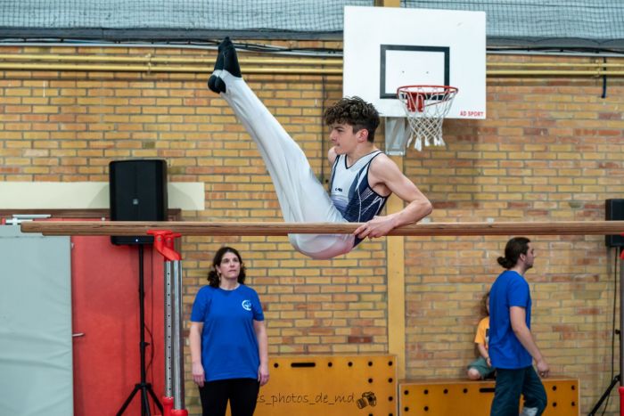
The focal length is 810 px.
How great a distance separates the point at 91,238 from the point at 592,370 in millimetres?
4627

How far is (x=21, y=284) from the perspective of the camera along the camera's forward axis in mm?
6734

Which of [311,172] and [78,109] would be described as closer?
[311,172]

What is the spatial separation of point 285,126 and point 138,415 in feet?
9.23

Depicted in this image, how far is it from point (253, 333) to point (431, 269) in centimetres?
233

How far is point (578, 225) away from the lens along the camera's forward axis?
14.5 feet

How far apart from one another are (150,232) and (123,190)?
2.50 m

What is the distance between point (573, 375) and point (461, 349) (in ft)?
3.49

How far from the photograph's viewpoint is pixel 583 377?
736cm

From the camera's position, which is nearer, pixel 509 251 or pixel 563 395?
pixel 509 251

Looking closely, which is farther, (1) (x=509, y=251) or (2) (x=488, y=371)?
(2) (x=488, y=371)

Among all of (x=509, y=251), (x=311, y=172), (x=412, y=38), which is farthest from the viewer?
(x=412, y=38)

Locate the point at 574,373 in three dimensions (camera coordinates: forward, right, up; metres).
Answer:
(7.35, 2.37, -1.50)

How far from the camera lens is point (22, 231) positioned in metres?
4.20

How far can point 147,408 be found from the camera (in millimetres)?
6672

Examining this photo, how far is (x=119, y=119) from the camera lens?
7.11 metres

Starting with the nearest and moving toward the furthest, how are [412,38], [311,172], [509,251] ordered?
[311,172] → [509,251] → [412,38]

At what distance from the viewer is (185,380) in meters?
7.13

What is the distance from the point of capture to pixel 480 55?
22.5ft

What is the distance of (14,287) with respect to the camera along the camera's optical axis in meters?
6.73

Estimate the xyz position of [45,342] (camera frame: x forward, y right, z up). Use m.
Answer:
(6.75, -2.21, -1.12)

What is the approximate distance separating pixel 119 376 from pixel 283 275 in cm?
166

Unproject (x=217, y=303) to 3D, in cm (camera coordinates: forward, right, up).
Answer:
(540, -63, -63)
